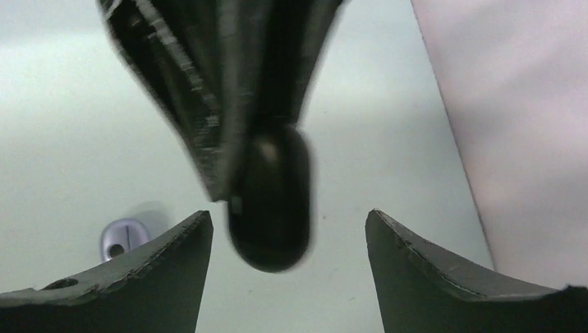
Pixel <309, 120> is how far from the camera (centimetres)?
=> 47.8 cm
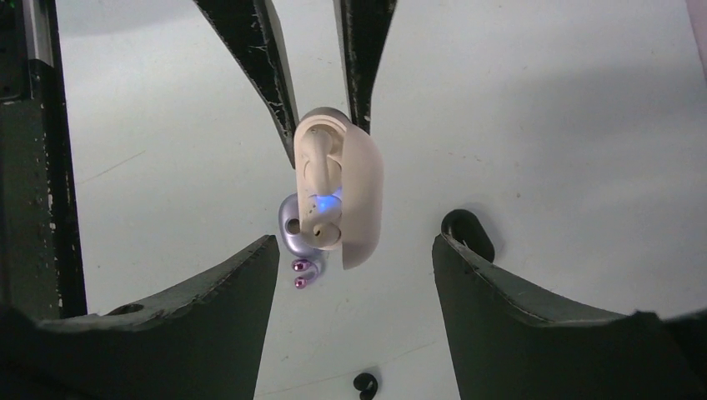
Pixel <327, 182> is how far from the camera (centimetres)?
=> 14.3 cm
